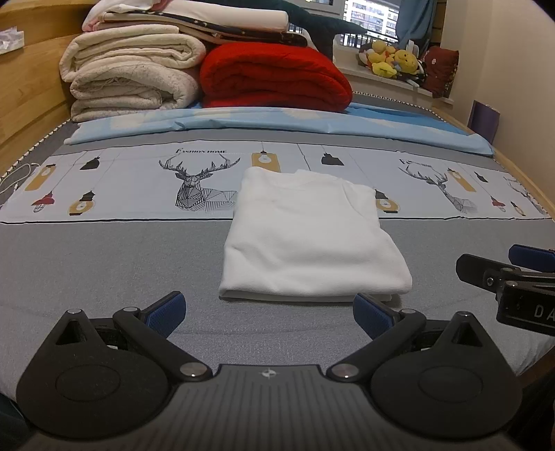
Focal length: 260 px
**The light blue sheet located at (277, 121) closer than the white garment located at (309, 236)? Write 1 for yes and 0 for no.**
0

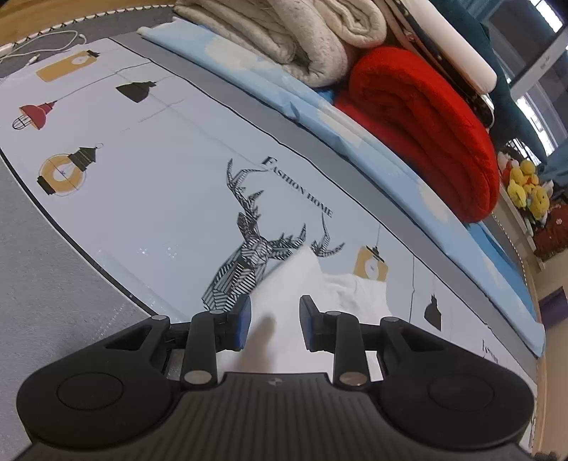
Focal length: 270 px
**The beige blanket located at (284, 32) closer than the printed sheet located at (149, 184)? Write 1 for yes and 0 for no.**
0

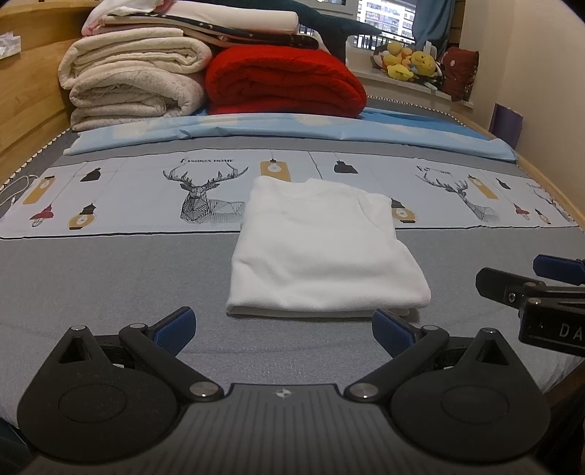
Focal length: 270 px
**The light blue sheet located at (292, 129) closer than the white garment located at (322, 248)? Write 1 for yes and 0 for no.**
0

